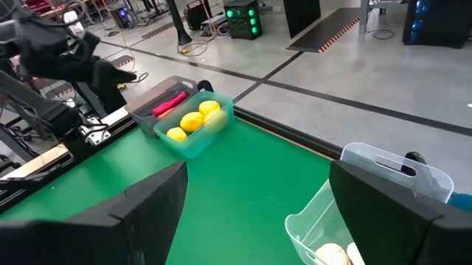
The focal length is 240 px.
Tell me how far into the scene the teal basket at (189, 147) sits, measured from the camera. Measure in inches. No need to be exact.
It's 23 in away.
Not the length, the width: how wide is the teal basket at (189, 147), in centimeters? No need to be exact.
20 cm
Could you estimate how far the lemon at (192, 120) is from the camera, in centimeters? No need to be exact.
64 cm from the camera.
